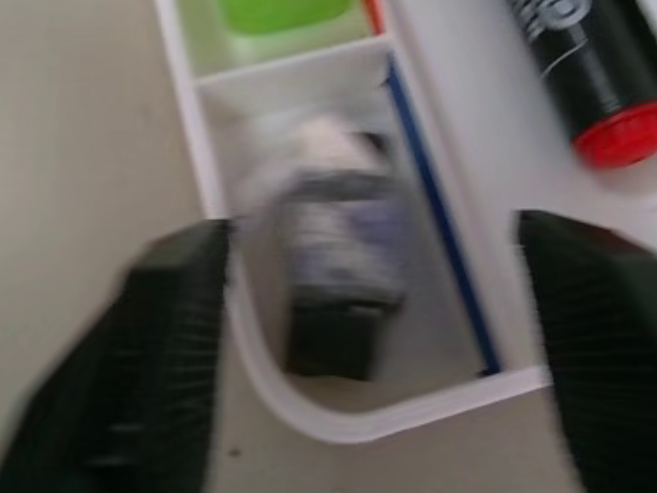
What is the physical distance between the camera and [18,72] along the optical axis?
136mm

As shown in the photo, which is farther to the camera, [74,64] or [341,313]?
[74,64]

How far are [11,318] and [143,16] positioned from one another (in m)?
0.07

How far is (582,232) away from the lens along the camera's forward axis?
0.10 metres

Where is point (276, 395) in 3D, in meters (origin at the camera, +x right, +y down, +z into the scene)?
(-0.009, 0.025, 0.118)

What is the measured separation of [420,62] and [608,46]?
36 millimetres

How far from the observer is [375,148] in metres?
0.12

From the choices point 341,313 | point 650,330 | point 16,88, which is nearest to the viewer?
point 650,330

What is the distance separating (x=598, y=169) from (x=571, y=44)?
2.4 cm

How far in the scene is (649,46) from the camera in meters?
0.12

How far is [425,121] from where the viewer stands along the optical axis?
128 mm

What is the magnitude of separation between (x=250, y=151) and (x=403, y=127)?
2.9 centimetres

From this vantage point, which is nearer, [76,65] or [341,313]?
[341,313]

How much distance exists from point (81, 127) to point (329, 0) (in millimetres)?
54

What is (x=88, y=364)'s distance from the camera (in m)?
0.08

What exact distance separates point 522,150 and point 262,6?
0.184ft

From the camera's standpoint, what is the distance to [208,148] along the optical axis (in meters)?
0.13

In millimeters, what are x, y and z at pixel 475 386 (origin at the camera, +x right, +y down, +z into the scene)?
(23, 22, 110)

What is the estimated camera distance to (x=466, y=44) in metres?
0.14

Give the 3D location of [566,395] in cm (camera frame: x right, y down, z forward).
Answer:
(2.9, 1.8, 8.8)

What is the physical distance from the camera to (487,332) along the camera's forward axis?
0.12 metres

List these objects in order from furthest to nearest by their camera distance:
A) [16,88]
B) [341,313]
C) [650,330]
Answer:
[16,88], [341,313], [650,330]
